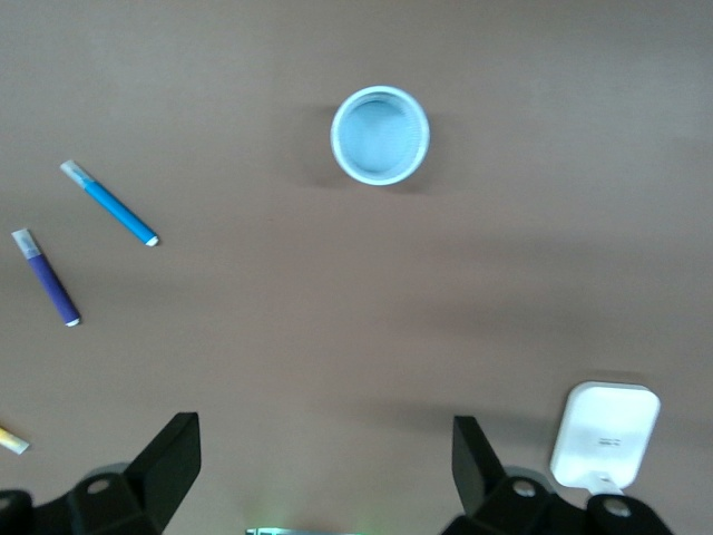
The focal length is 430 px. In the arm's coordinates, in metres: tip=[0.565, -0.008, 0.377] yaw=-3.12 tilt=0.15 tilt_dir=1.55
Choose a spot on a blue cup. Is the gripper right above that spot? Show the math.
Blue cup: at (380, 125)
Where the gripper would land: (348, 236)
Gap right in the image: about 0.039 m
Gap up in the image: about 0.129 m
Image right, in the arm's axes = (cos(yaw), sin(yaw)) = (cos(-3.12), sin(-3.12)) = (-1.000, -0.022)
Image up, in the arm's axes = (-sin(yaw), cos(yaw)) = (0.022, -1.000)
Move = gap right * image right + gap up * image up = 0.039 * (-1.000, -0.022) + 0.129 * (0.022, -1.000) = (-0.036, -0.130) m
Goal = tip + move = (0.565, -0.008) + (-0.036, -0.130) = (0.529, -0.138) m
Distance to move = sqrt((-0.036)^2 + (-0.130)^2) = 0.135 m
Lined up (within 0.02 m)? 0.135 >= 0.02, so no
